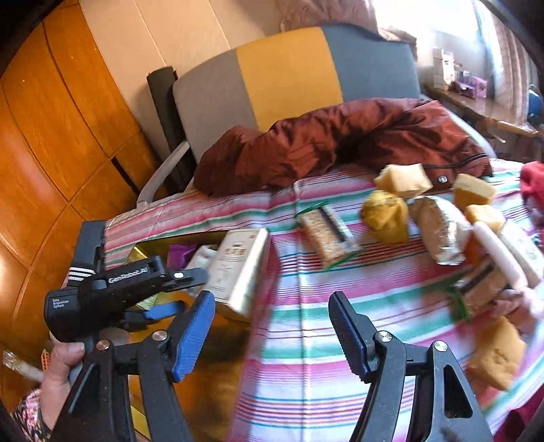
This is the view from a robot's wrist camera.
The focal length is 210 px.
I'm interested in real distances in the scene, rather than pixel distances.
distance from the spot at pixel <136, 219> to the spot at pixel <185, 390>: 0.501 m
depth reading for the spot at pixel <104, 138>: 0.826 m
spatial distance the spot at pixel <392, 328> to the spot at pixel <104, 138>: 1.443 m
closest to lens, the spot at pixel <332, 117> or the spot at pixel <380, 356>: The spot at pixel <380, 356>
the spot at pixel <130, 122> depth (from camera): 0.998 m
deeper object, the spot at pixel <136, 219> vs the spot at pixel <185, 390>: The spot at pixel <136, 219>
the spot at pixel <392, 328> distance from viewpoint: 0.176 m
